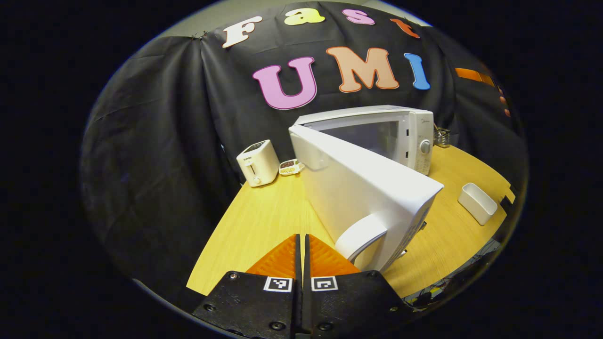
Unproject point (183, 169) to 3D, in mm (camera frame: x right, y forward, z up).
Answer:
(-490, 487, 14)

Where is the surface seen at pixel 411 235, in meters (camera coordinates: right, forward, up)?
(0.088, 0.086, -0.058)

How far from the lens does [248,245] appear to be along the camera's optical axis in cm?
30.7

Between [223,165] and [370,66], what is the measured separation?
95.6cm

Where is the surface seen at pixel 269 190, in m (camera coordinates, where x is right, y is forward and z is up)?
(-0.119, 0.547, -0.077)

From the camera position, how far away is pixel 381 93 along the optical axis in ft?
1.92

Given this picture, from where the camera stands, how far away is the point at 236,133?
2.360 feet

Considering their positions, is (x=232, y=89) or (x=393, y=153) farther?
(x=232, y=89)

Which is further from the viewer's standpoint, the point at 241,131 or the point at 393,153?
the point at 241,131

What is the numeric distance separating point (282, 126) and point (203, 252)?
2.242 feet

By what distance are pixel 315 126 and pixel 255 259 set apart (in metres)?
0.37

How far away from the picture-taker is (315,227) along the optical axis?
0.33 m

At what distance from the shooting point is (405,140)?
0.35 meters

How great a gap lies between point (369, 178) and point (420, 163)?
386mm

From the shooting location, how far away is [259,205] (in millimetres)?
467

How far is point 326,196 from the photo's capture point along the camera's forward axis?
231 mm

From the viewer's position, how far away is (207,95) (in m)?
0.59

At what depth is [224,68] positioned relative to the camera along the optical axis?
0.54 meters

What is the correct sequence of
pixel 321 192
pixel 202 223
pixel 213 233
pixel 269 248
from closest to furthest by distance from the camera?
pixel 321 192
pixel 269 248
pixel 213 233
pixel 202 223

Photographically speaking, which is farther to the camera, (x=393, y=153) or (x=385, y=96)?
(x=385, y=96)

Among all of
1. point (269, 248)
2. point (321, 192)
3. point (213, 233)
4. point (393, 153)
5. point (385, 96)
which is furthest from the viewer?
point (385, 96)

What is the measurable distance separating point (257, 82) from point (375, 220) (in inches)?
30.88

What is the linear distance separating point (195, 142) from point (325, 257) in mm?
729
